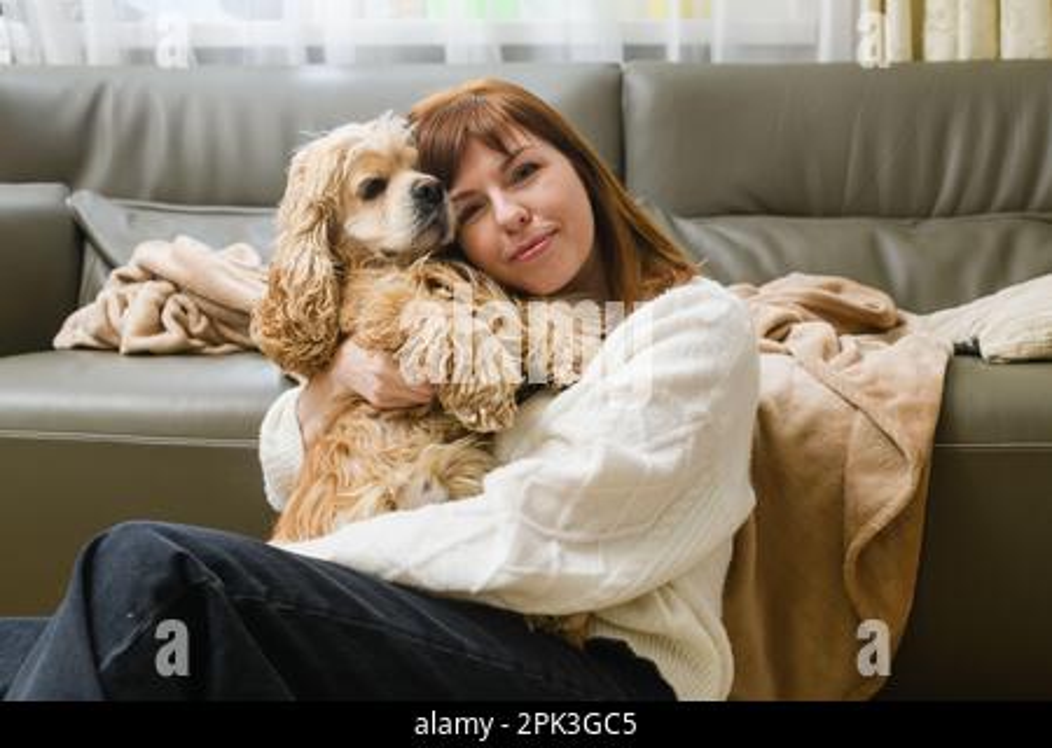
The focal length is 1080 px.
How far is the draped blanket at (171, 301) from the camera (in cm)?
183.9
